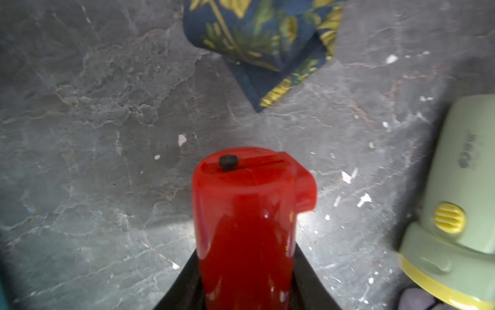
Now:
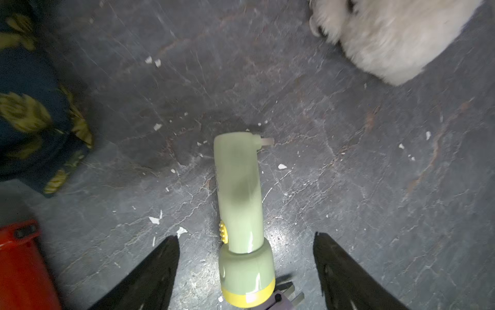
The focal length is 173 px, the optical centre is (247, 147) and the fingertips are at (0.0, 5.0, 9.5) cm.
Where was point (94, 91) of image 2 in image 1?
out of view
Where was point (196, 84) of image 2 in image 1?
[453, 14]
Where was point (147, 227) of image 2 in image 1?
[336, 183]
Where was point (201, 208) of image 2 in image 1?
[394, 179]
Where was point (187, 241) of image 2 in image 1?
[366, 211]
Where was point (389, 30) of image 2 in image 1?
out of view
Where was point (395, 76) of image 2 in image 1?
out of view
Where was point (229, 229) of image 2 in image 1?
[470, 218]
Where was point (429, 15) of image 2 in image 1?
out of view
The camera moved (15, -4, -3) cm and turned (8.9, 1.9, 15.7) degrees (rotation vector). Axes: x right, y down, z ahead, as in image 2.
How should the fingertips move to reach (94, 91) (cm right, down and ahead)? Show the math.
In image 1: out of view, so can't triangulate
Depth: about 13.9 cm
Right of the camera: about -12.3 cm
Down from the camera: about -4.3 cm
Offset = (right, down, depth) - fingertips = (-12.3, -4.3, 13.9) - (0.0, 5.0, 9.5) = (-12.3, -9.3, 4.4) cm
If I closed now, would that point be between the fingertips? no
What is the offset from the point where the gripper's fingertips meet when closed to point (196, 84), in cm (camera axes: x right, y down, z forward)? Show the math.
In image 1: (453, 14)
Lens distortion: small
With the camera's turn undone = (453, 14) rotated by (-8.9, -1.9, -15.7) degrees = (384, 15)
Parallax in x = 384 - 196 = 188 px
Pixels from centre = 384 - 247 = 137 px
Depth = (focal length * move right - pixels from centre * move ahead) / parallax = (173 * 15 - 137 * (-3)) / 188 = (2595 - (-411)) / 188 = 3006 / 188 = 16.0 cm
Right of the camera: about -4.7 cm
Down from the camera: about -5.4 cm
Offset = (right, down, depth) - fingertips = (-4.7, -5.4, 16.0) - (0.0, 5.0, 9.5) = (-4.7, -10.4, 6.5) cm
If I closed now, would that point be between the fingertips? no
